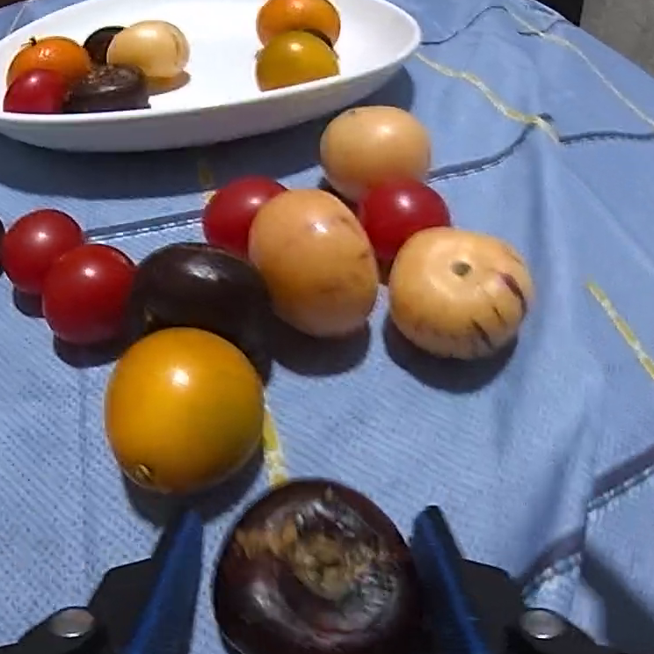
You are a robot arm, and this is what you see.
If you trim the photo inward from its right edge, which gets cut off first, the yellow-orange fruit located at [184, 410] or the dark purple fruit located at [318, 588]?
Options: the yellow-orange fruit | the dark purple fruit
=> the dark purple fruit
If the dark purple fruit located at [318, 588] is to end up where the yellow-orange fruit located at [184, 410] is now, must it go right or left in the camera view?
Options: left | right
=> left
